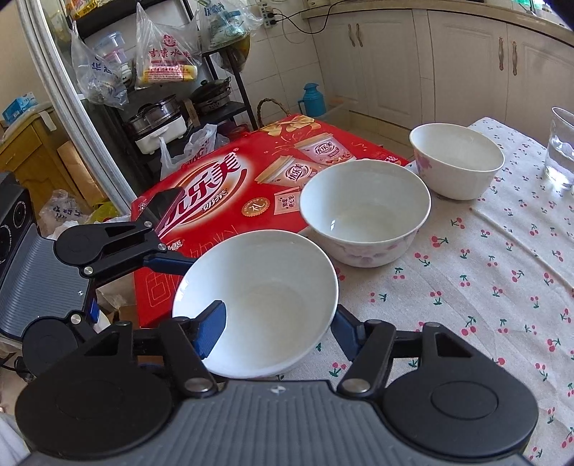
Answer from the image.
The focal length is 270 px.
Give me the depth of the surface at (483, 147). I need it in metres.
0.224
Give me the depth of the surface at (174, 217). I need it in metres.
0.407
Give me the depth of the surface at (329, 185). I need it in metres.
0.242
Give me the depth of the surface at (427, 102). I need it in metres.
1.018
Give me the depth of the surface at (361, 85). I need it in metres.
1.325
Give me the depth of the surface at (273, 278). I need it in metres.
0.178
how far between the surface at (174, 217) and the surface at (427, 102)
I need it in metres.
1.269
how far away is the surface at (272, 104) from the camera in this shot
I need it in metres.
1.438
